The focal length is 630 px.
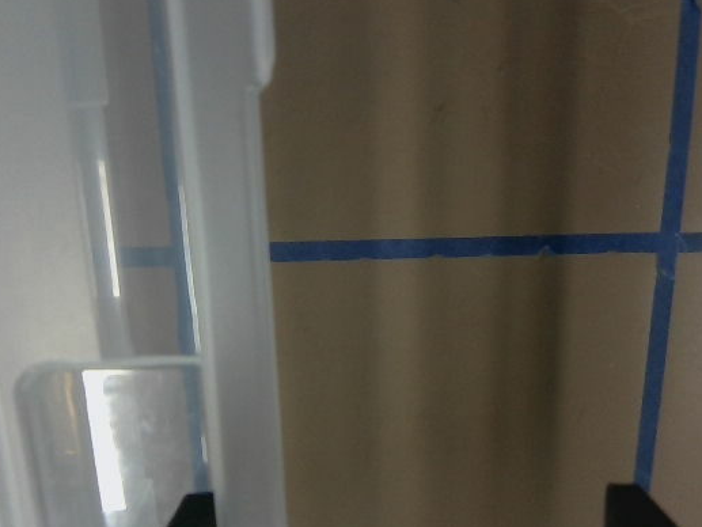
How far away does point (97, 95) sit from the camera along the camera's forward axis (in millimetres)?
287

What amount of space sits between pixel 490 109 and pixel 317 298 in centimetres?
12.3

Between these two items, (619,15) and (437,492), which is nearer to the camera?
(619,15)

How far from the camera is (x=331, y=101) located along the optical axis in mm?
294

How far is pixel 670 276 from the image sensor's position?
315 mm

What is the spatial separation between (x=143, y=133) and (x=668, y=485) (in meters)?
0.33

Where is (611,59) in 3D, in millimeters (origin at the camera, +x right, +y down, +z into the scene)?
(120, -94, 290)

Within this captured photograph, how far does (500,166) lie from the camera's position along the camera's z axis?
0.988ft

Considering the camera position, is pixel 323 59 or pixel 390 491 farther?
pixel 390 491

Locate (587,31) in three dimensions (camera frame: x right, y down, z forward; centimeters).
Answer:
(10.7, -10.5, 28.7)

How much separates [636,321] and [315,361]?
16.5 centimetres

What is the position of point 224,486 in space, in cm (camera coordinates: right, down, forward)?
(-4.5, 7.9, 22.2)

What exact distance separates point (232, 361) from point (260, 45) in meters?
0.14

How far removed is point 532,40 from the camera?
288mm

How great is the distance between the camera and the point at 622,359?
0.33m

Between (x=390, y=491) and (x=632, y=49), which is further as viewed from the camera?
(x=390, y=491)

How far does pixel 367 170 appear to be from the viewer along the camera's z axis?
0.988ft

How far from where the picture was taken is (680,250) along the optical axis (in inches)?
12.26

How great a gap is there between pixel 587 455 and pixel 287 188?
214 millimetres

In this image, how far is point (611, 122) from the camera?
297mm

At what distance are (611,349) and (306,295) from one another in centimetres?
16.0
